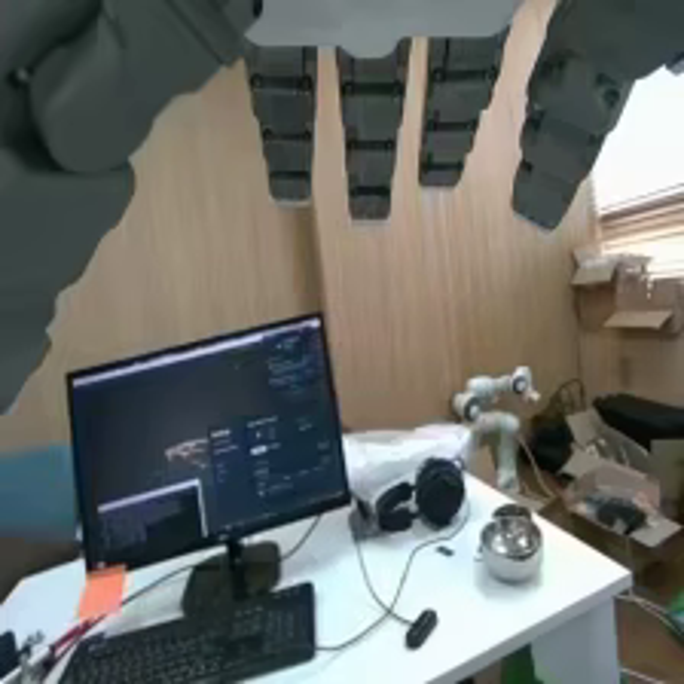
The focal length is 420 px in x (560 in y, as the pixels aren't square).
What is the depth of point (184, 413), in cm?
87.1
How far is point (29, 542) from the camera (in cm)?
169.4
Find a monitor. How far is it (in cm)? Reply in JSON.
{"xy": [215, 444], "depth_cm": 87.5}
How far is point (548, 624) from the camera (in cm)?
64.9
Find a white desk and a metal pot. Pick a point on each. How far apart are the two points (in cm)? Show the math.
White desk: pixel (456, 618), depth ≈ 68.5 cm
Metal pot: pixel (511, 545), depth ≈ 75.1 cm
Offset in the image plane ≈ 13.4 cm
Depth offset = 75.1 − 68.5 = 6.6 cm
Distance = √(offset in the image plane² + depth offset²) = √(13.4² + 6.6²) = 14.9 cm
